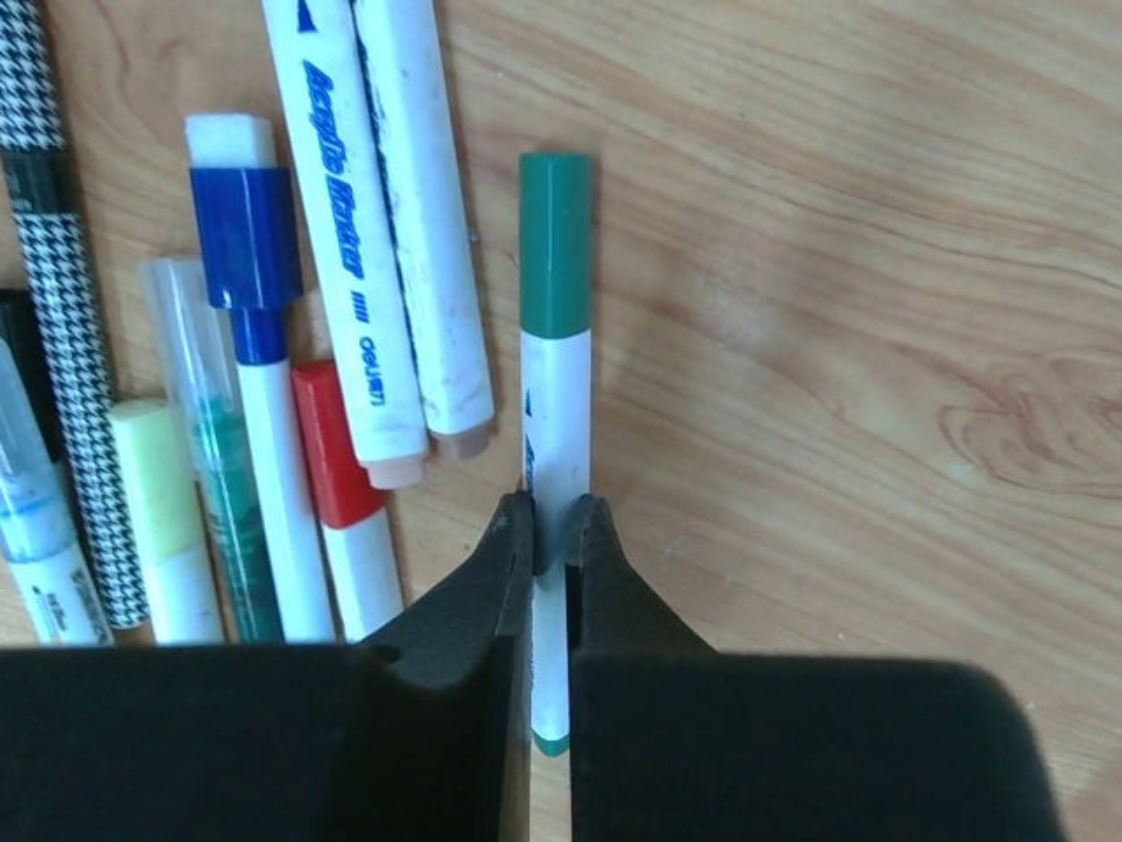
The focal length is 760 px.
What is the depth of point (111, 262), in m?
0.139
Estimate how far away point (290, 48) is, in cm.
11.4
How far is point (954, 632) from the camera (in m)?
0.160
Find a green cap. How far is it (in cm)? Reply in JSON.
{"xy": [553, 171], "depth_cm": 12.0}
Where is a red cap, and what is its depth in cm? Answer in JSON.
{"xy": [347, 500], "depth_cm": 14.5}
